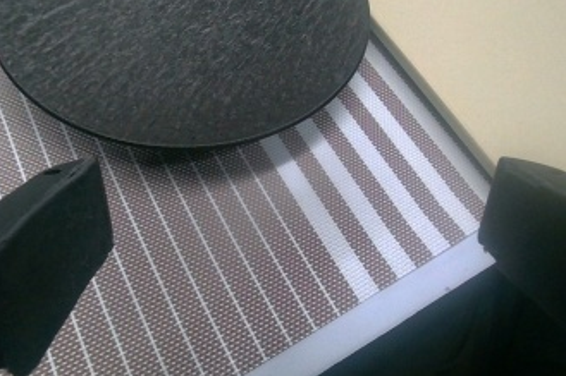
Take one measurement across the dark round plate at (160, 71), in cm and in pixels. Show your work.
Real span ≈ 17.3 cm
Edge pixels: (7, 72), (351, 72)
Span in pixels = 351 - 7 = 344 px
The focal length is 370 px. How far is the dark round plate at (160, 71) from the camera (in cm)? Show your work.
Depth = focal length * real span / span in pixels = 370 * 17.3 / 344 = 18.6 cm
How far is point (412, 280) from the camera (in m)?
0.180
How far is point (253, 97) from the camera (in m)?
0.192
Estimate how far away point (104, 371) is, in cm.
15.1
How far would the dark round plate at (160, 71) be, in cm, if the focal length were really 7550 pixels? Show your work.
Depth = focal length * real span / span in pixels = 7550 * 17.3 / 344 = 379.7 cm
